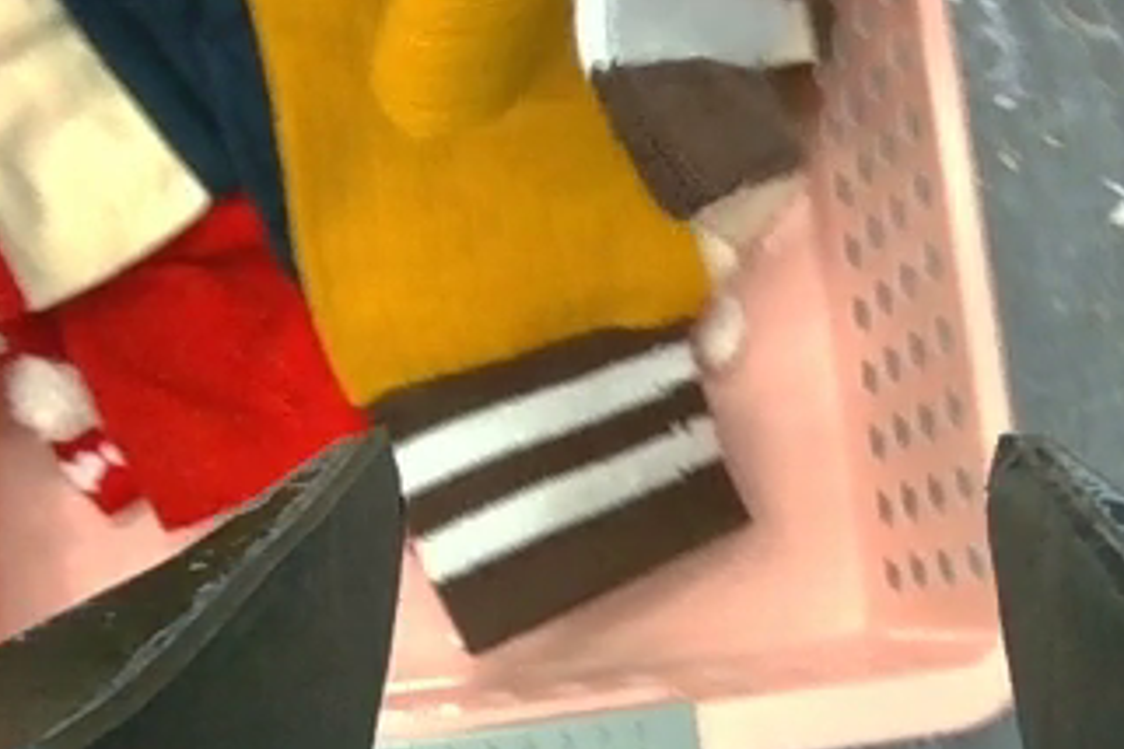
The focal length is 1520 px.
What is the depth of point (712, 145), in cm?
16.1
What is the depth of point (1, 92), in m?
0.294
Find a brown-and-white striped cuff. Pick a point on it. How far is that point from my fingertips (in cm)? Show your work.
Where the fingertips would meet: at (694, 466), depth ~ 15.0 cm
Brown-and-white striped cuff: at (569, 484), depth ~ 32.6 cm
Forward = object depth - fingertip depth = 32.6 - 15.0 = 17.6 cm
Right of the fingertips ~ -2.9 cm
Down from the fingertips ~ 2.4 cm
Total distance = sqrt(forward**2 + right**2 + down**2) = sqrt(17.6**2 + (-2.9)**2 + 2.4**2) = 18.0 cm
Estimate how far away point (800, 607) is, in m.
0.351
